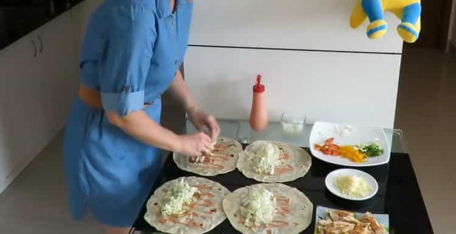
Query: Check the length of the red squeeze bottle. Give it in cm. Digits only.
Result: 18
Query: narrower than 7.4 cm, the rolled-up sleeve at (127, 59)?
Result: no
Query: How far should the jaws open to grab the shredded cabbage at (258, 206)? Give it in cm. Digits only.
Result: 9
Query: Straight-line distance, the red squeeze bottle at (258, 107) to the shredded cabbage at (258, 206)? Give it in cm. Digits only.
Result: 51
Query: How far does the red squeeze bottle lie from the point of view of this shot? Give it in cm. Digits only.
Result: 265
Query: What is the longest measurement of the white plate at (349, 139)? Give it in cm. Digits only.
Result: 26
